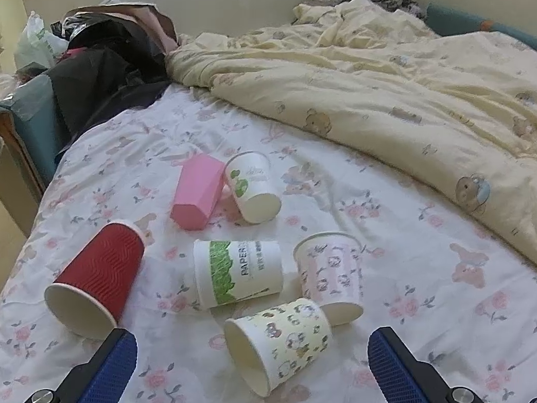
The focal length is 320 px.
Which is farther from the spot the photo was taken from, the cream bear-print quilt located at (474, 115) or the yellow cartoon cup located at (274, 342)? The cream bear-print quilt is farther.
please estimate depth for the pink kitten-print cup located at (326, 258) Looks like 28.1 cm.
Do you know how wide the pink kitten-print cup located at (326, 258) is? Close to 5.7 cm.
